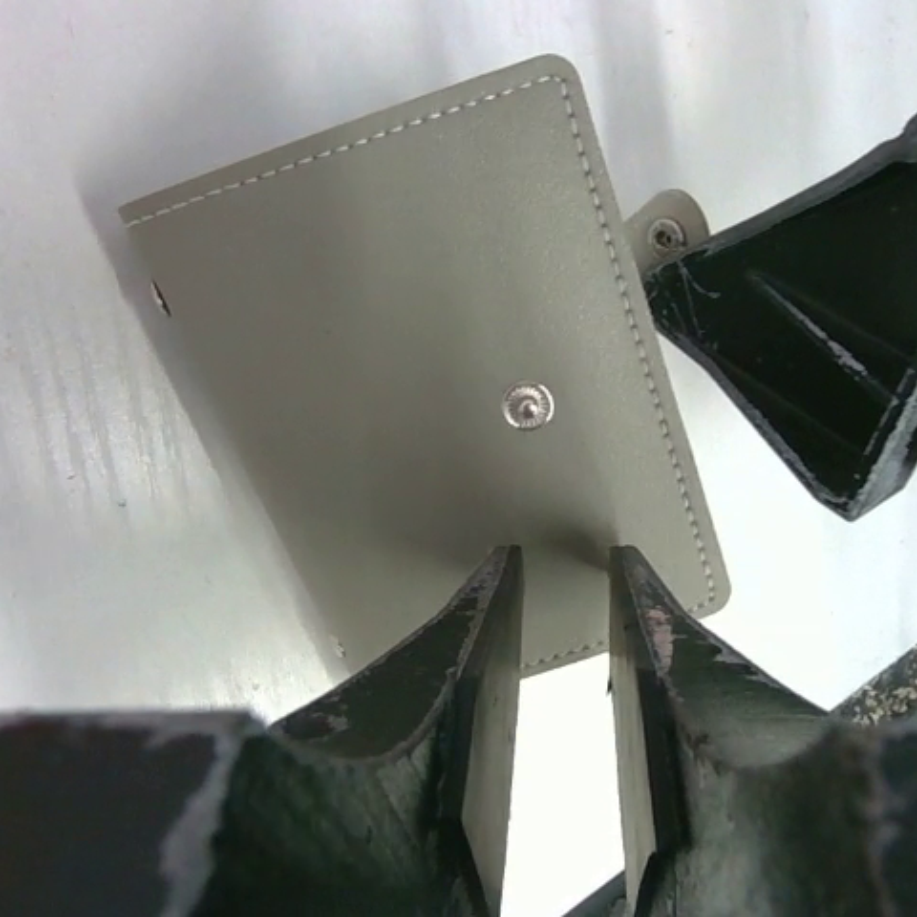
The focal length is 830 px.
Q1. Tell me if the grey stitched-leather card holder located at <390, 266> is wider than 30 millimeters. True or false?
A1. true

